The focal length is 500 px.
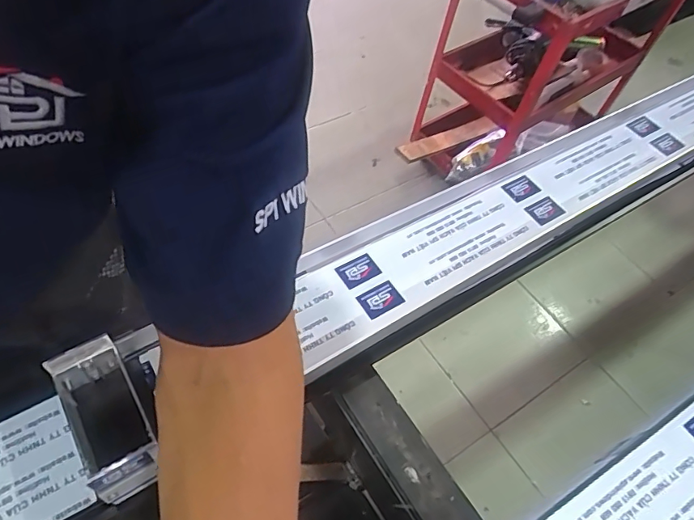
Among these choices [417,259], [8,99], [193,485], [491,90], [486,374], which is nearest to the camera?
[8,99]

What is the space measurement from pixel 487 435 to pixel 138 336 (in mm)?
1107

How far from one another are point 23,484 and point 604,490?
478 mm

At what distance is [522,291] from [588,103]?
82.5cm

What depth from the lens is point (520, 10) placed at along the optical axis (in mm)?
1261

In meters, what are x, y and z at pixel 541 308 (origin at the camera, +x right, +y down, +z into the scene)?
(0.592, 0.148, 1.558)

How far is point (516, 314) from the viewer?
1.562 m

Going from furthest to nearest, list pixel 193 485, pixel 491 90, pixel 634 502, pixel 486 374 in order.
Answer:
1. pixel 491 90
2. pixel 486 374
3. pixel 634 502
4. pixel 193 485

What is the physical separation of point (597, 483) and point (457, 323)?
102.4 cm

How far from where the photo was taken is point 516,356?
149.0 centimetres

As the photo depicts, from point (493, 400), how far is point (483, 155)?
0.778 metres

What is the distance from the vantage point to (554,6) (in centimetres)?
133.3

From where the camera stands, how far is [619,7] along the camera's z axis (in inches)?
55.59

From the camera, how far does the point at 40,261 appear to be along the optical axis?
31.6 centimetres

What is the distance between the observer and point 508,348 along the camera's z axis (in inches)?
59.30

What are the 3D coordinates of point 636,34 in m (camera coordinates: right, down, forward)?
(1.044, -0.816, 1.831)

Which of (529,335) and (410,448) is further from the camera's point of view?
(529,335)

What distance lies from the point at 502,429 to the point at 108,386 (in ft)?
3.750

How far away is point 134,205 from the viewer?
21.3cm

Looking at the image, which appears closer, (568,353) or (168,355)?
(168,355)

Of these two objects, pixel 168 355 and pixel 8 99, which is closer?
pixel 8 99

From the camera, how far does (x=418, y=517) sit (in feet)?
1.504

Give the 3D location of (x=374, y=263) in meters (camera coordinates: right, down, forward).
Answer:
(0.029, 0.003, 0.544)
